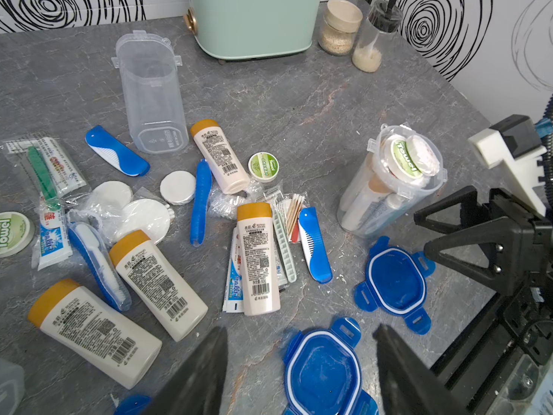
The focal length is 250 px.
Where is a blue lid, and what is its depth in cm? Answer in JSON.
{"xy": [327, 370], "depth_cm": 27.9}
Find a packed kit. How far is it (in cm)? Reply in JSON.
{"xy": [405, 157], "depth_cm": 25.9}
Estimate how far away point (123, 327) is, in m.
0.241
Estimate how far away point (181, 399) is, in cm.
6.0
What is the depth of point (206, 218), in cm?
33.1
